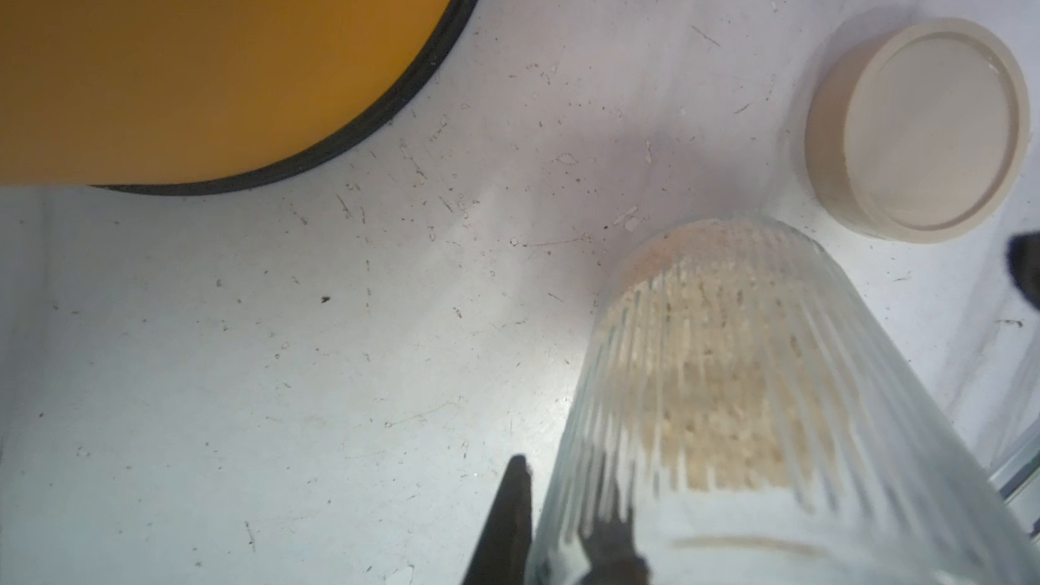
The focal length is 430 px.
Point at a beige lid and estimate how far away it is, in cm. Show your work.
Pixel: (918, 128)
Opposite edges: (807, 130), (1028, 130)
Size in pixels = 1028 - 807 = 221 px
True size ≈ 8.4 cm
Depth = focal length * true size / size in pixels = 430 * 8.4 / 221 = 16.3 cm
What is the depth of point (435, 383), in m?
0.173
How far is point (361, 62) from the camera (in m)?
0.119
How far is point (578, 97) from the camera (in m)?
0.165
